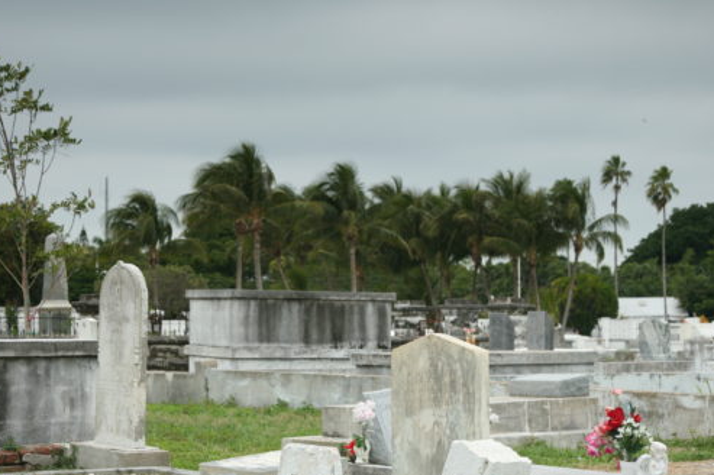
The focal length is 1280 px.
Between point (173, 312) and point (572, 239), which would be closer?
point (173, 312)

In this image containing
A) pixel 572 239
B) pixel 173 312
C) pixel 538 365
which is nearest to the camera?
pixel 538 365

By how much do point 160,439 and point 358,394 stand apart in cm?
416

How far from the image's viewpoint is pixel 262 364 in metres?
26.4

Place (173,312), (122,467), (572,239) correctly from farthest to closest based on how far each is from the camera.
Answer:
(572,239)
(173,312)
(122,467)

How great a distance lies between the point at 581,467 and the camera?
46.7ft

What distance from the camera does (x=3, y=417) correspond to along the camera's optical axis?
1410 centimetres

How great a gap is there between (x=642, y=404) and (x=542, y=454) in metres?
3.02

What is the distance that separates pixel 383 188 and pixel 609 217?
13.1 m

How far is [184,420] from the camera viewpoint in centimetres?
1946

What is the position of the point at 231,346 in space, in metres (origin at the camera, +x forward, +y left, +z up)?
(26.36, 2.60, -2.26)

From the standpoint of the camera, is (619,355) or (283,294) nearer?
(283,294)

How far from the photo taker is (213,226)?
4972cm

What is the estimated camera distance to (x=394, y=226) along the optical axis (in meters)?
58.3

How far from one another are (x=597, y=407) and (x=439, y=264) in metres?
42.7

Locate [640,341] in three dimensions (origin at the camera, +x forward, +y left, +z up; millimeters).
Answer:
(29720, -6522, -2386)

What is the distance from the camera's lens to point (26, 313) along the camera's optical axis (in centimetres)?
2272

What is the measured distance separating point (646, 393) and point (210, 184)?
31.5m

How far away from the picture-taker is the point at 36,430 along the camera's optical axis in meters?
14.3

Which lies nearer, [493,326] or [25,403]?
[25,403]

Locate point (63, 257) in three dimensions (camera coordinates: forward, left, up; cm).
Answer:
(2430, 561, -37)

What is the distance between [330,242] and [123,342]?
41.0 meters

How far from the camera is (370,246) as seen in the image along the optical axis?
55.7 metres
